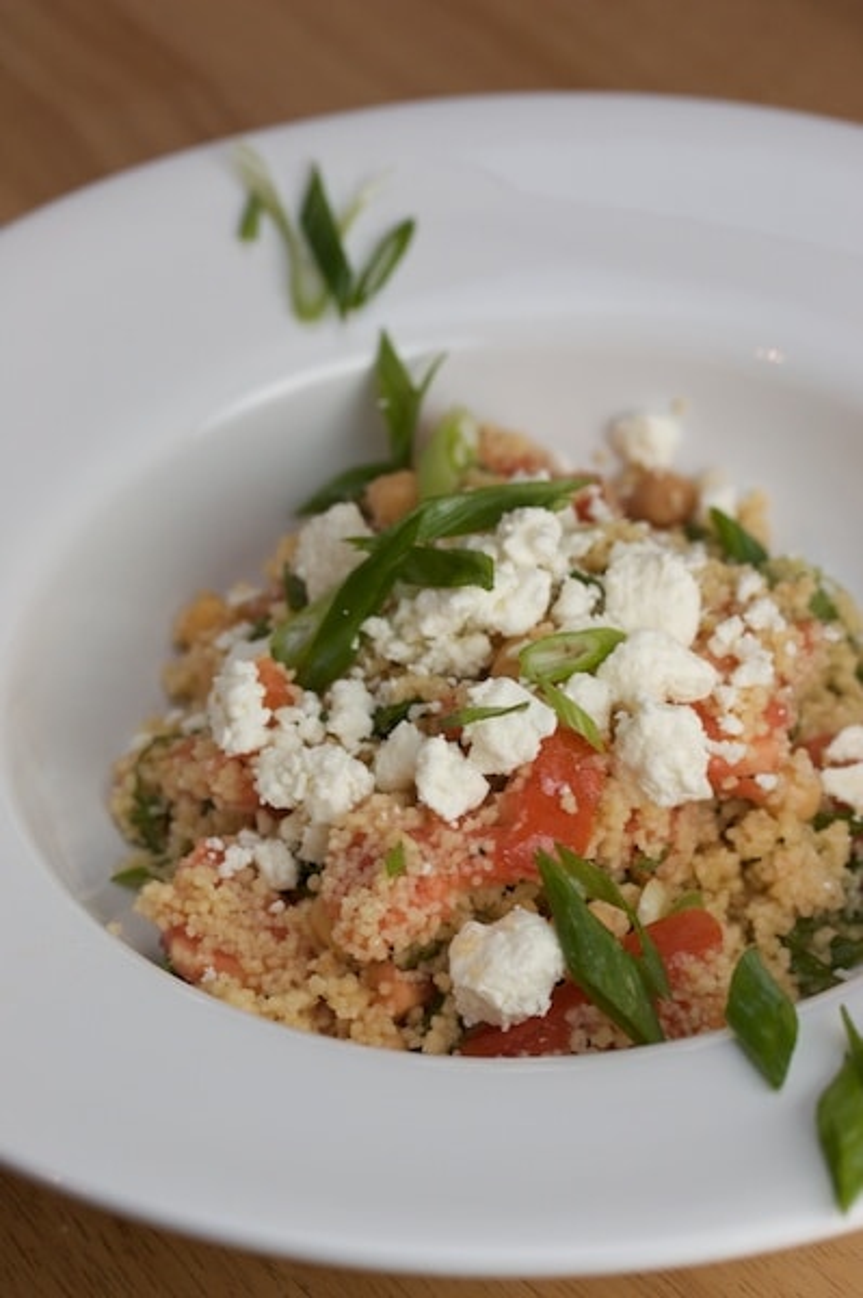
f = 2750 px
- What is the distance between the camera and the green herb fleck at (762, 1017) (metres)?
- Maybe 0.426 metres.
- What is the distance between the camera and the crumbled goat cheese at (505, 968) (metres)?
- Maybe 0.450 metres.
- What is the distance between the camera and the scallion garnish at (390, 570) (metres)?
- Maybe 0.496 metres.
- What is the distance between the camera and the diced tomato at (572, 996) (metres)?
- Maybe 0.463 metres.
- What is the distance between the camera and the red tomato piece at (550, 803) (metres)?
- Maybe 0.466 metres.
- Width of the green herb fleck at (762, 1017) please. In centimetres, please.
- Just about 1.0 centimetres.
